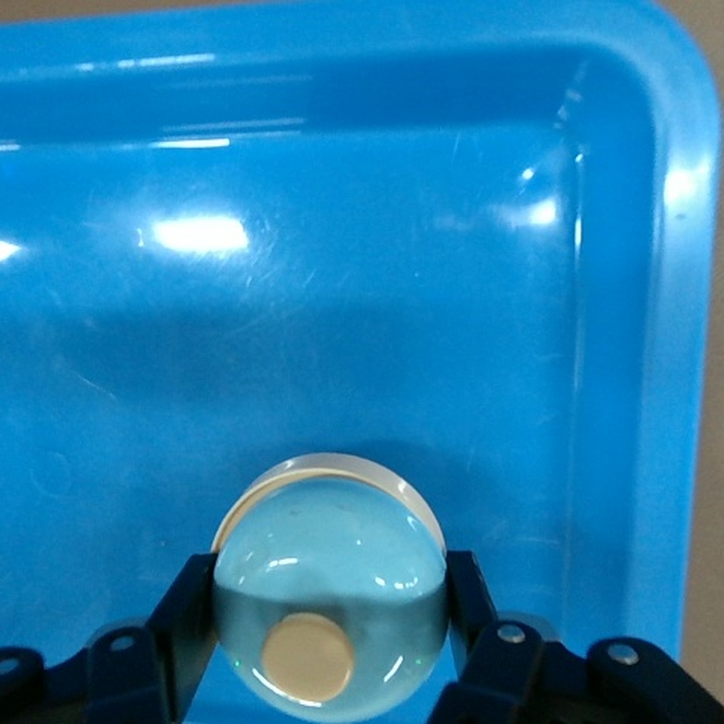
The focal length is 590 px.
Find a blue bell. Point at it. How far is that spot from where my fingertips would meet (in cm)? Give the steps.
Where the fingertips would meet: pixel (331, 577), depth ≈ 16.4 cm
Blue bell: pixel (331, 592), depth ≈ 13.0 cm
Forward = object depth - fingertip depth = 13.0 - 16.4 = -3.4 cm
Right of the fingertips ≈ 0.2 cm
Down from the fingertips ≈ -0.9 cm
Distance = sqrt(forward^2 + right^2 + down^2) = sqrt((-3.4)^2 + 0.2^2 + (-0.9)^2) = 3.5 cm
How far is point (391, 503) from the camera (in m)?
0.144
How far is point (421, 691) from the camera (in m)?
0.191
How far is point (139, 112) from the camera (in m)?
0.161
